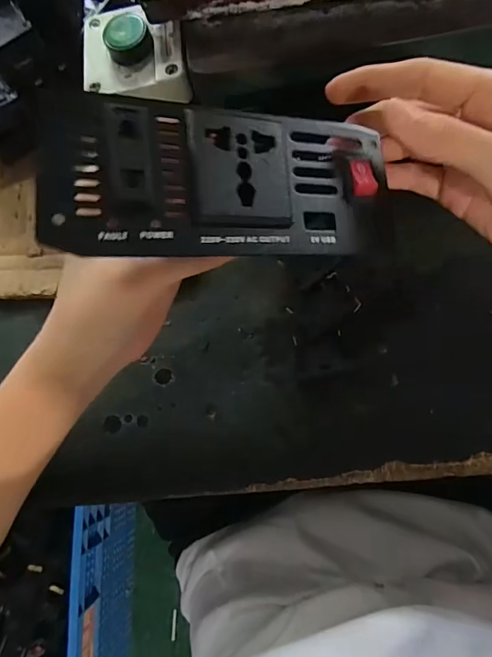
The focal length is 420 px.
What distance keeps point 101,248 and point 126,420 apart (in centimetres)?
15.7

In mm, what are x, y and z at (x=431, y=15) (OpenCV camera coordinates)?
(106, -179, 243)

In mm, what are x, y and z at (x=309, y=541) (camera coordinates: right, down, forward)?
(51, 170, 339)

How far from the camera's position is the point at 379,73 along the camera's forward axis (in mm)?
190

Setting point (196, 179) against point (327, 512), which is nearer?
point (196, 179)

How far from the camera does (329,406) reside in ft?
0.85

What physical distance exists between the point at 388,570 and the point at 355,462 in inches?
5.08

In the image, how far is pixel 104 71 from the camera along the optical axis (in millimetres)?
272

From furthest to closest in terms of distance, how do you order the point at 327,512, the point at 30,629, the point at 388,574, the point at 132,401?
1. the point at 30,629
2. the point at 327,512
3. the point at 388,574
4. the point at 132,401

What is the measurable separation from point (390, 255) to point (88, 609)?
2.481 ft

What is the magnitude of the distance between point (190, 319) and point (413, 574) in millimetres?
250

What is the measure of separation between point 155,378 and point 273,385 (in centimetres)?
7.8

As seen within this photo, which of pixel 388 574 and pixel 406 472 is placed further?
pixel 388 574

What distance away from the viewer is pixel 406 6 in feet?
0.80

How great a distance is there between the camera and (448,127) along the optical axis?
0.551ft

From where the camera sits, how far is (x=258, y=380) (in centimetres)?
27.2

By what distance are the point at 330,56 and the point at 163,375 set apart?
0.22 meters

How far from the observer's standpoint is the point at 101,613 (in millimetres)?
747

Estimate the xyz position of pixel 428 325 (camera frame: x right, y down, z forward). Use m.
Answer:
(0.116, -0.002, 0.268)

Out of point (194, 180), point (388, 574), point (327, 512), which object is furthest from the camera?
point (327, 512)

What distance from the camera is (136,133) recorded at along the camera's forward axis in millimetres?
148

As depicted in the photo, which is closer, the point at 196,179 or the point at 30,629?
the point at 196,179

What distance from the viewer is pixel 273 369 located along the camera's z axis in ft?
0.89
